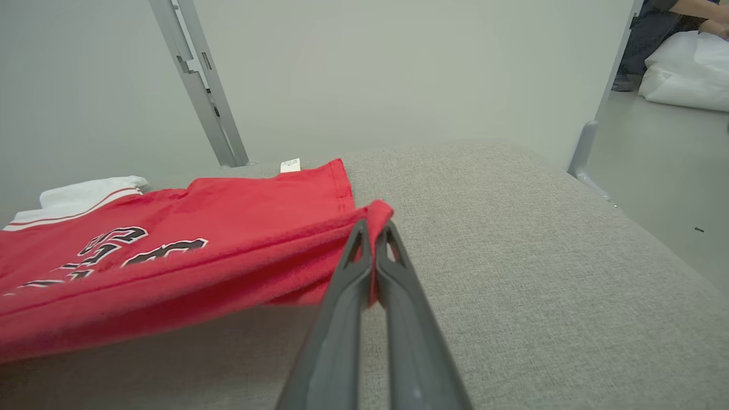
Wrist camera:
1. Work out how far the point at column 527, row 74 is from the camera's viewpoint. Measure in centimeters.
68.0
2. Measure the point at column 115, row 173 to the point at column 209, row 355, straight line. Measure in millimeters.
799
